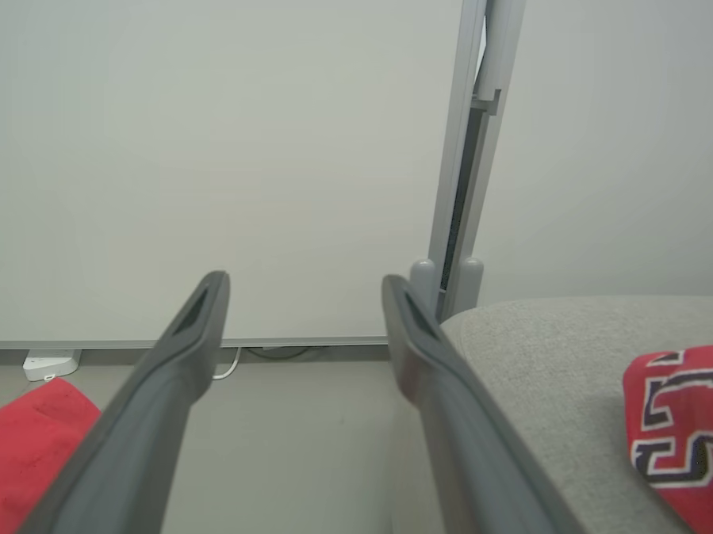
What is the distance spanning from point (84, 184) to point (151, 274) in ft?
0.568

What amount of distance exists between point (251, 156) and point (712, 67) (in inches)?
25.38

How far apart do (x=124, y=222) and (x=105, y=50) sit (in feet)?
0.796

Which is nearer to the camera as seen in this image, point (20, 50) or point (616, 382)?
point (616, 382)

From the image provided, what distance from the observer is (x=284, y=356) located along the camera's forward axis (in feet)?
2.562

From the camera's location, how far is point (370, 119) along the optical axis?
53.9 centimetres

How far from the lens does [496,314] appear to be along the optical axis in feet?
1.221

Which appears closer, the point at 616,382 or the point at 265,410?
the point at 616,382

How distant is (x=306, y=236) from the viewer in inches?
24.21

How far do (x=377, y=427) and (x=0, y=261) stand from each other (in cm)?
69.5

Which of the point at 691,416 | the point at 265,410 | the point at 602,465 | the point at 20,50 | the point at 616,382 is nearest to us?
the point at 691,416

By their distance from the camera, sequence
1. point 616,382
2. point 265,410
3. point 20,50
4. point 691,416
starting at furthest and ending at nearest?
point 265,410 > point 20,50 > point 616,382 > point 691,416

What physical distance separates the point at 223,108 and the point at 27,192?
1.102 feet

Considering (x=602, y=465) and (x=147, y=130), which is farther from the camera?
(x=147, y=130)

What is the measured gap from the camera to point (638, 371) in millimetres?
220

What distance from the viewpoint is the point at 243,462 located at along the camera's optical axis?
1.900ft

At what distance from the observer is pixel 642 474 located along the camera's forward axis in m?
0.202

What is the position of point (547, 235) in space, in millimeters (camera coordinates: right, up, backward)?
(305, 51, -660)

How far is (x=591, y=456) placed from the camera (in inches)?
9.02

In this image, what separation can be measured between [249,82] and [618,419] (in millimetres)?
515

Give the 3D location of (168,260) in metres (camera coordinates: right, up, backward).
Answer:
(-0.310, 0.011, -0.608)

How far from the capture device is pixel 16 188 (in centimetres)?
52.1

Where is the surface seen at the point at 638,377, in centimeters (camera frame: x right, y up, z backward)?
(14.8, -5.8, -21.8)
